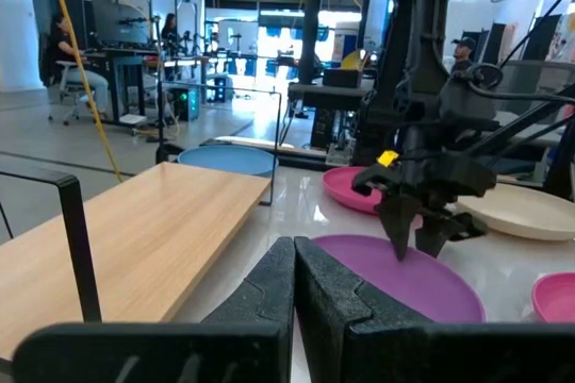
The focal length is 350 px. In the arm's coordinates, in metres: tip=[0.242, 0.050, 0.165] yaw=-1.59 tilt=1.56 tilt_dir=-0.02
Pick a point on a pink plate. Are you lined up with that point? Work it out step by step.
Pink plate: pixel (565, 292)
Going straight down, the gripper lands: below the picture
Gap right in the picture ≈ 0.337 m
Gap up in the picture ≈ 0.221 m
Picture right, in the arm's axes = (cos(yaw), sin(yaw)) = (cos(-1.59), sin(-1.59)) = (-0.019, -1.000)
Picture up, in the arm's axes = (-sin(yaw), cos(yaw)) = (1.000, -0.019)
Move = gap right × picture right + gap up × picture up = 0.337 × (-0.019, -1.000) + 0.221 × (1.000, -0.019) = (0.215, -0.341) m
New position = tip + move = (0.242, 0.050) + (0.215, -0.341) = (0.457, -0.291) m
Distance to move = √(0.215² + (-0.341)²) = 0.403 m
Lined up (within 0.02 m)? 0.403 ≥ 0.02, so no
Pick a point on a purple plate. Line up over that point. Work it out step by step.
Purple plate: pixel (416, 280)
Going straight down, the gripper lands: below the picture
Gap right in the picture ≈ 0.175 m
Gap up in the picture ≈ 0.234 m
Picture right, in the arm's axes = (cos(yaw), sin(yaw)) = (cos(-1.59), sin(-1.59)) = (-0.019, -1.000)
Picture up, in the arm's axes = (-sin(yaw), cos(yaw)) = (1.000, -0.019)
Move = gap right × picture right + gap up × picture up = 0.175 × (-0.019, -1.000) + 0.234 × (1.000, -0.019) = (0.231, -0.179) m
New position = tip + move = (0.242, 0.050) + (0.231, -0.179) = (0.473, -0.129) m
Distance to move = √(0.231² + (-0.179)²) = 0.292 m
Lined up already (within 0.02 m)? 0.292 ≥ 0.02, so no
